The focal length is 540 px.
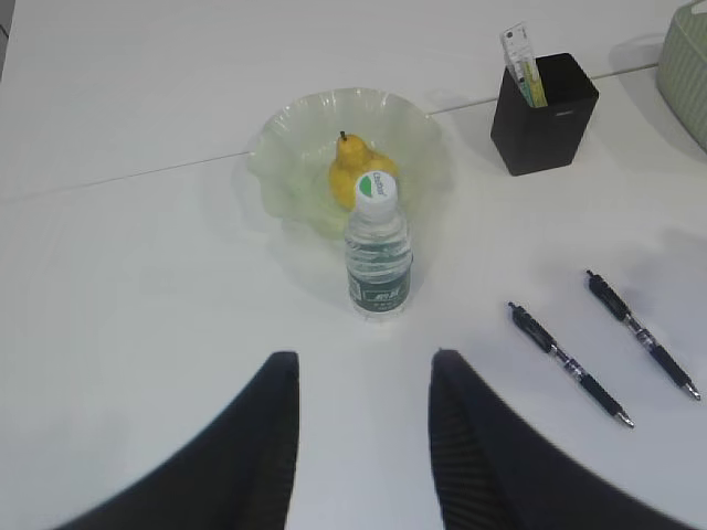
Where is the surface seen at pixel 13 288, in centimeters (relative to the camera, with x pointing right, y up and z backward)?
(-35.9, -4.4, -57.8)

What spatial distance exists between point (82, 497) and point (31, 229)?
31.5 centimetres

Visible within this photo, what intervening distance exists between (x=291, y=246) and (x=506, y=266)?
0.749 feet

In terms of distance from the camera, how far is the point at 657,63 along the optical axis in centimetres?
68.3

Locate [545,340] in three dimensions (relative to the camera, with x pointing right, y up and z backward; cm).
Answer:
(17.6, -8.6, -50.3)

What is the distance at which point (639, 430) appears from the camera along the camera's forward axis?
463mm

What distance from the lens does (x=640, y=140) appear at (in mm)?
650

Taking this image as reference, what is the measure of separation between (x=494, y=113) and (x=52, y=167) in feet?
1.818

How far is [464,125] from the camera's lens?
68.0 centimetres

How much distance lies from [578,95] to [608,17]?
299 millimetres

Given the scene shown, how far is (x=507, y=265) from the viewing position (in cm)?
56.2

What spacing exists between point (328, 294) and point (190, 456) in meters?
0.476

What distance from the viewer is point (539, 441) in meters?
0.083

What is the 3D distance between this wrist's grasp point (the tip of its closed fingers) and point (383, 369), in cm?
39.4

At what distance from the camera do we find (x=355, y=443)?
46.9 centimetres

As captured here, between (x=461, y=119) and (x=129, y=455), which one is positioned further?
(x=461, y=119)

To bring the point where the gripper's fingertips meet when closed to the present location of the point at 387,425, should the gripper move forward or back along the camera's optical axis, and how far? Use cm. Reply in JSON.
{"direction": "forward", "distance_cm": 35.5}

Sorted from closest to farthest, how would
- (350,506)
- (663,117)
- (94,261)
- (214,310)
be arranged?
1. (350,506)
2. (214,310)
3. (94,261)
4. (663,117)

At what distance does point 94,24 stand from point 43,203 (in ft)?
1.161

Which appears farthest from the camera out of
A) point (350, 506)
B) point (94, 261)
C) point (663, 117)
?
point (663, 117)

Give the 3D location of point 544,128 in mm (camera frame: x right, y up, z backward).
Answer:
(198, 123, -568)

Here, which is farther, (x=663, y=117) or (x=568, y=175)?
(x=663, y=117)

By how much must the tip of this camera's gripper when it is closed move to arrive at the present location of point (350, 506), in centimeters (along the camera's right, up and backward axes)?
(-0.5, -17.7, -32.0)

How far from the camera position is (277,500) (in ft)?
0.313

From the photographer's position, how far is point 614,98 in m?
0.692

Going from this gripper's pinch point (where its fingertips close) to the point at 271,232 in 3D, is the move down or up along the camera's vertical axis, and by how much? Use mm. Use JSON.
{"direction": "up", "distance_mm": 48}

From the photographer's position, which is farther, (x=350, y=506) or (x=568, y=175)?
(x=568, y=175)
